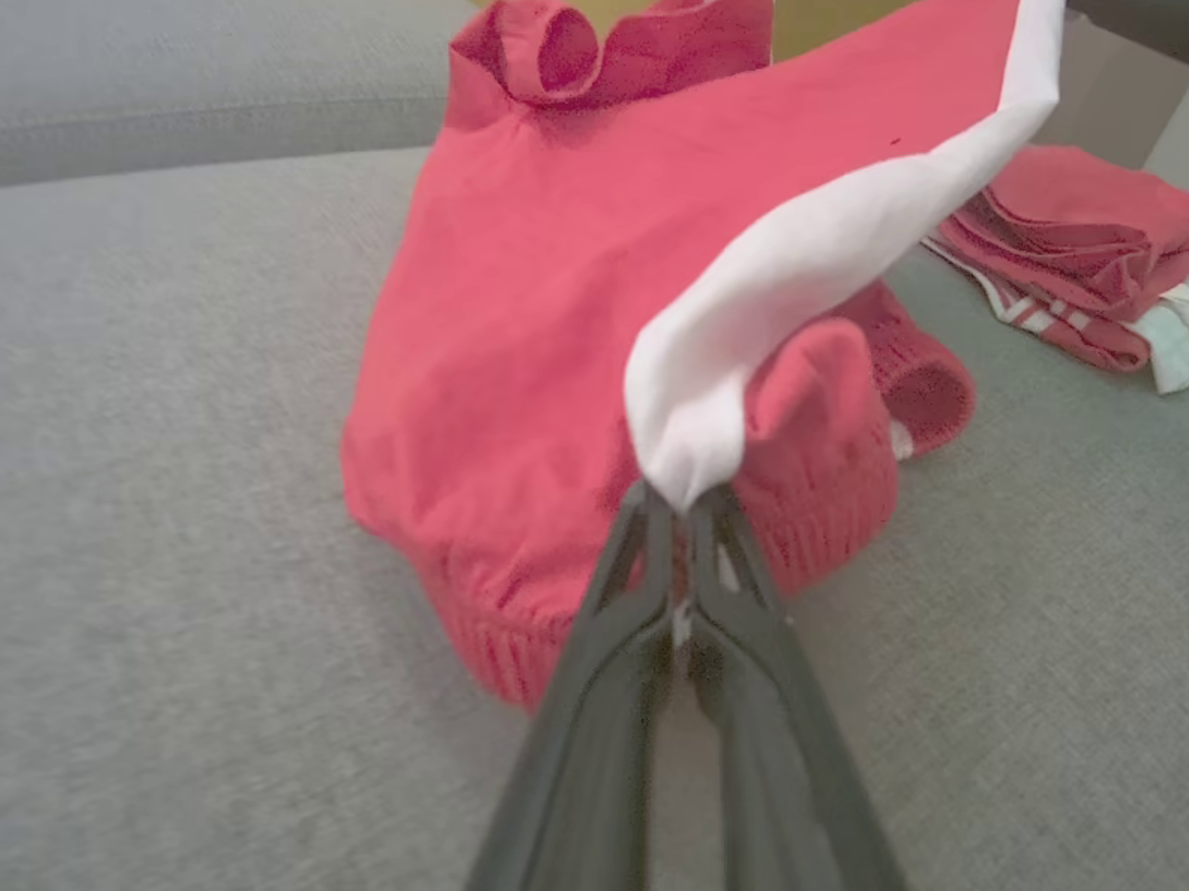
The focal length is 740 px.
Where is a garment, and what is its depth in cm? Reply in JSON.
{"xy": [606, 176], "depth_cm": 24.8}
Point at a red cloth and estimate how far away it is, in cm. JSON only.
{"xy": [1078, 225], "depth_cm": 29.4}
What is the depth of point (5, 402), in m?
0.17
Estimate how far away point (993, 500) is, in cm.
21.4
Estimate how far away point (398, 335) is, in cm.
17.1
